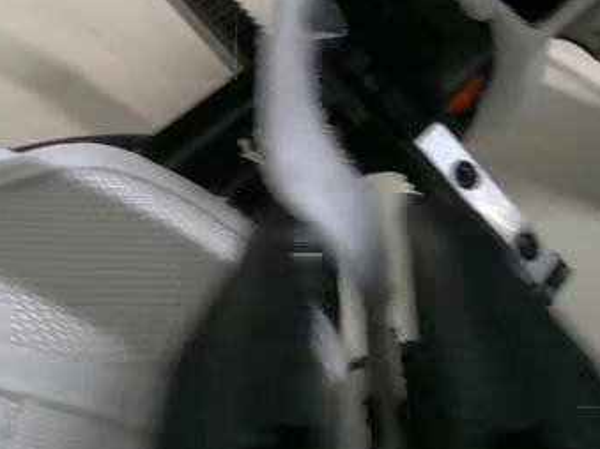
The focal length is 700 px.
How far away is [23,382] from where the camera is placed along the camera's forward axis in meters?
0.087

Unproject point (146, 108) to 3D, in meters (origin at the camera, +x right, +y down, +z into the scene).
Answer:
(-0.044, -0.033, 0.195)

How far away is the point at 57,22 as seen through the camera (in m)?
0.199

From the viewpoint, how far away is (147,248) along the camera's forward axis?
10.6 centimetres

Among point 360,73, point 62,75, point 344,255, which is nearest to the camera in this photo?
point 344,255

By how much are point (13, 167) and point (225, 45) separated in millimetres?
68

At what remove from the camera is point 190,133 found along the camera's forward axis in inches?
5.15

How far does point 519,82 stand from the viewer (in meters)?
0.156

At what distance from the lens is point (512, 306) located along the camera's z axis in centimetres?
7.2

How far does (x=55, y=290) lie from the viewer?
9.7 cm

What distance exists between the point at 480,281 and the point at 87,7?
172 mm

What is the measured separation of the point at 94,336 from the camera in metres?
0.095

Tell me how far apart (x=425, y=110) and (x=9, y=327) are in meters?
0.083

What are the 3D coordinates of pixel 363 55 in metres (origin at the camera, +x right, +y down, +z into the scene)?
(0.012, -0.032, 0.131)

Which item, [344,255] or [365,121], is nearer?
[344,255]

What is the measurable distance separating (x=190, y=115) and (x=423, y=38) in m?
0.048

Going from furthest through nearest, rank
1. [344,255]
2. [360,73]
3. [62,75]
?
[62,75] → [360,73] → [344,255]

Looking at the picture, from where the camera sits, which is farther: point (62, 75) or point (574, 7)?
point (62, 75)

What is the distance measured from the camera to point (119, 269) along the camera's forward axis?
10.2 cm

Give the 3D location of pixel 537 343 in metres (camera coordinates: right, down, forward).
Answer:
(0.023, 0.012, 0.069)

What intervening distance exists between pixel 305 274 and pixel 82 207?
0.047 metres
